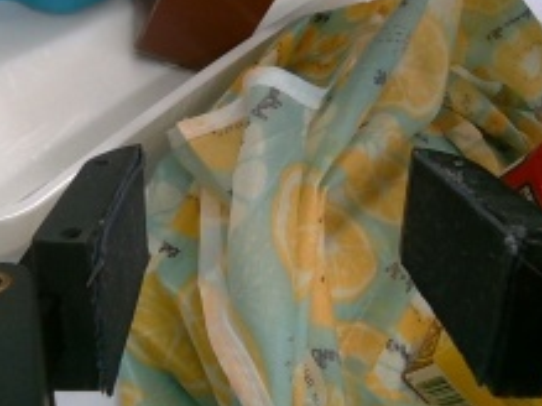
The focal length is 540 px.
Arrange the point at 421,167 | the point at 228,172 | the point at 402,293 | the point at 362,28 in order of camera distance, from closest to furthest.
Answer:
the point at 421,167
the point at 228,172
the point at 402,293
the point at 362,28

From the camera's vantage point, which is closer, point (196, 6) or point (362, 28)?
point (196, 6)

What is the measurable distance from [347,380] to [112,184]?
0.114 metres

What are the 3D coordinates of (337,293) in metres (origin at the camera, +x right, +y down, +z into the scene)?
(0.028, 0.039, 0.240)

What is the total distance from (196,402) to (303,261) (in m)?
0.068

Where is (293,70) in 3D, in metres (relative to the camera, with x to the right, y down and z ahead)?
(0.011, -0.067, 0.272)

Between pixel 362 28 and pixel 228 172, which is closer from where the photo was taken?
pixel 228 172

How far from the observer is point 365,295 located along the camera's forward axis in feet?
0.802

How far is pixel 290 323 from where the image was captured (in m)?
0.139

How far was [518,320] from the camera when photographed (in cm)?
7.9

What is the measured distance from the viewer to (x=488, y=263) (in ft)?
0.267

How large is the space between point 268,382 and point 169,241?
8.1cm

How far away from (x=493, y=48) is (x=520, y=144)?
67 millimetres

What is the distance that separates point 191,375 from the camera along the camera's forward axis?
182 millimetres

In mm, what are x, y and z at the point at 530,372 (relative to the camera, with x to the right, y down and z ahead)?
(37, 24, 82)

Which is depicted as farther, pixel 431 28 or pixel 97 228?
pixel 431 28

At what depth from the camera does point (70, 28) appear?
248 millimetres

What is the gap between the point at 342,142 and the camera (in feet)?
0.586

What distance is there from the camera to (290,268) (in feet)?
0.480

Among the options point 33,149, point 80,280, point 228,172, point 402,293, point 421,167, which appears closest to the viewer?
point 80,280

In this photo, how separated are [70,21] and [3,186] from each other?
0.099 meters

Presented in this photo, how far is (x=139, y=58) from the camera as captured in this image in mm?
257

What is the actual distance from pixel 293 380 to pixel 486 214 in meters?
0.073
